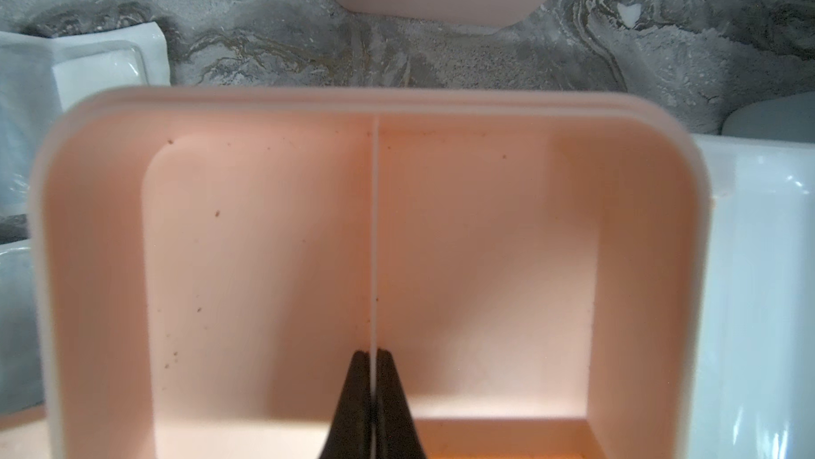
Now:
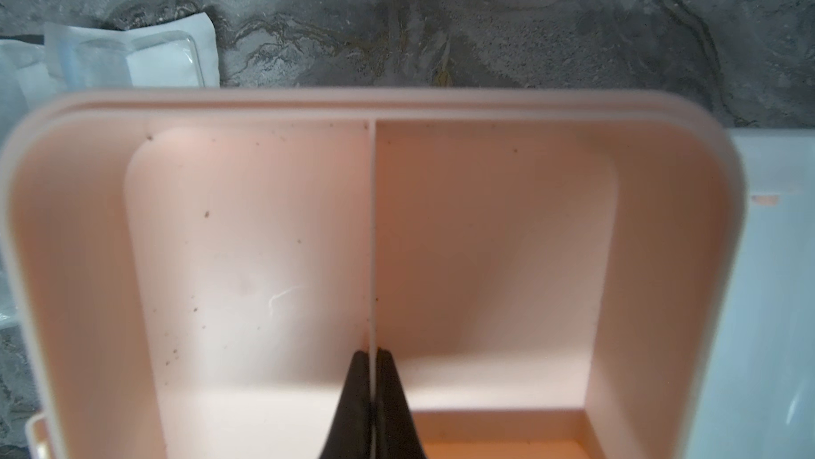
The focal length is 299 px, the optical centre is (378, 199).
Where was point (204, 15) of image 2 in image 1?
[154, 25]
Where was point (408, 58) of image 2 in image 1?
[372, 76]
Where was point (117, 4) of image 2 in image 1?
[44, 9]
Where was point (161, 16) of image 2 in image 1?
[100, 25]
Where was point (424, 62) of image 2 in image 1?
[387, 79]
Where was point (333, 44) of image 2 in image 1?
[296, 60]
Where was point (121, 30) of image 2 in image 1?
[47, 37]
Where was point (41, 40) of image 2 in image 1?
out of view
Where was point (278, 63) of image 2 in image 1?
[238, 78]
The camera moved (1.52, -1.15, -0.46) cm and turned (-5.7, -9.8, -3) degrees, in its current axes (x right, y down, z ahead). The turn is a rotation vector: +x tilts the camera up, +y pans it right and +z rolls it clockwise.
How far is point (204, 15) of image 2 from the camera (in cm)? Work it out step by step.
In image 1: (154, 25)
Lens distortion: small, but non-square pixels can throw off triangulation
Depth by eye ≈ 20.8 cm
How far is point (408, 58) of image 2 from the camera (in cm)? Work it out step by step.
In image 1: (372, 76)
Lens distortion: small, but non-square pixels can throw off triangulation
Depth by eye ≈ 20.9 cm
